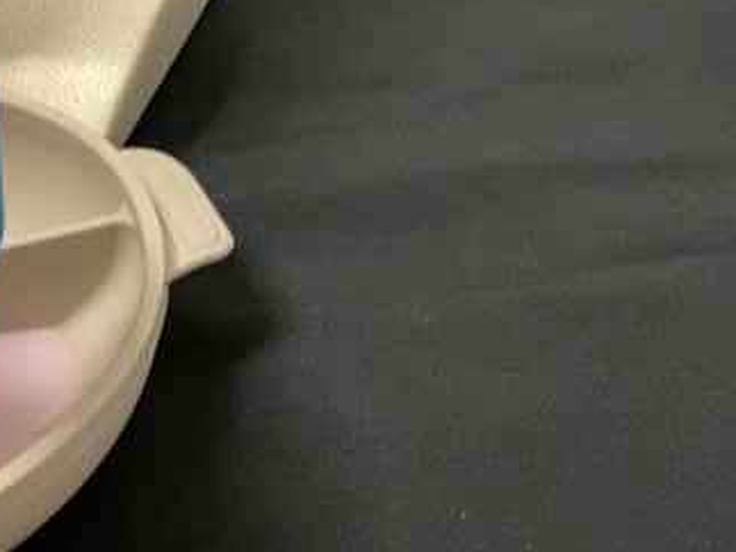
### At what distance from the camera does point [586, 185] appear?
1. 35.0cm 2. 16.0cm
1. 35.0cm

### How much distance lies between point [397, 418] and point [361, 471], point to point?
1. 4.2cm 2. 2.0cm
2. 2.0cm

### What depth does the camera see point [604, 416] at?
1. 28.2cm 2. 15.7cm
1. 28.2cm

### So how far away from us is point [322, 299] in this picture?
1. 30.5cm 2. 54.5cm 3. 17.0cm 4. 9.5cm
1. 30.5cm

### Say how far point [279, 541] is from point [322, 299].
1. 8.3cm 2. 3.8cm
1. 8.3cm

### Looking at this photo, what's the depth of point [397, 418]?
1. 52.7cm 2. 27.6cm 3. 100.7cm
2. 27.6cm

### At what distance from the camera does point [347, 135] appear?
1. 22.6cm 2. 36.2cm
2. 36.2cm

